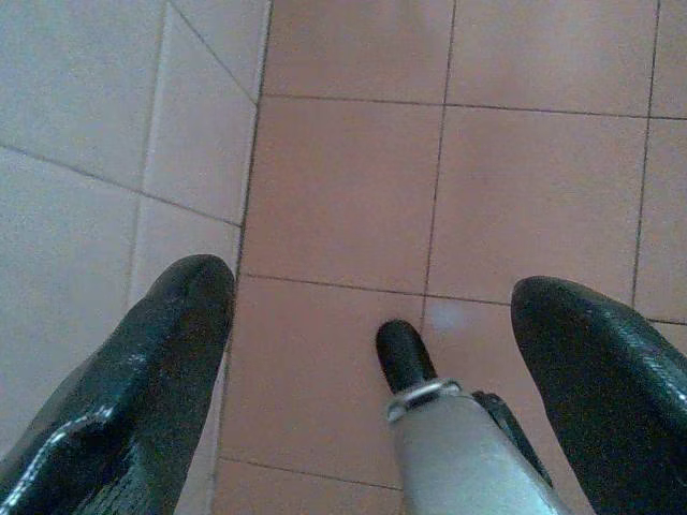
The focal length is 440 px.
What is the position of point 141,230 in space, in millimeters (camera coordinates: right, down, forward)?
(-208, -27, 441)

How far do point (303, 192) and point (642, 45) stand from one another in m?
0.551

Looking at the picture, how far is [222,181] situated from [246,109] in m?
0.129

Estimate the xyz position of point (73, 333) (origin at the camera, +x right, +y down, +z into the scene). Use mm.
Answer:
(-227, 64, 361)

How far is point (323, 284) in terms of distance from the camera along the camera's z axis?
0.692 m

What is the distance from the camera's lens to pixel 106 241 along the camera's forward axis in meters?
0.392

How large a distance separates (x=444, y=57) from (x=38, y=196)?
58.9 centimetres

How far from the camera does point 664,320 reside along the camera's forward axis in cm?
62.2

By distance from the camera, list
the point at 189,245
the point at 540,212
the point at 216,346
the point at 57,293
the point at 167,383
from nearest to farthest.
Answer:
the point at 167,383 < the point at 216,346 < the point at 57,293 < the point at 189,245 < the point at 540,212

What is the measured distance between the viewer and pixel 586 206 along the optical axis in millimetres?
642

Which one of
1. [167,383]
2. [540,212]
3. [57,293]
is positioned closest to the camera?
[167,383]

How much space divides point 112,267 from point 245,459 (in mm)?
438

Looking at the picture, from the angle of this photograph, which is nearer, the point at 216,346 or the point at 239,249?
the point at 216,346

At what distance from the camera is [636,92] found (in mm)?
642

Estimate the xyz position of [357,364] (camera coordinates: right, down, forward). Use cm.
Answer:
(1.7, 16.8, 68.1)

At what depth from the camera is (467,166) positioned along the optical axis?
0.667 m

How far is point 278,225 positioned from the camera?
2.315ft

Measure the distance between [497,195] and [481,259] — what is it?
0.099 metres

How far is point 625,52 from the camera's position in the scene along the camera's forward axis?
2.120 ft

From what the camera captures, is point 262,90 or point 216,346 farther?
point 262,90

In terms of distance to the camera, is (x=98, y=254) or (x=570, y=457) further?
(x=98, y=254)

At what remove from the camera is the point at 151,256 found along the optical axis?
1.526 feet

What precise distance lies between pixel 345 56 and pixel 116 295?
0.509 metres
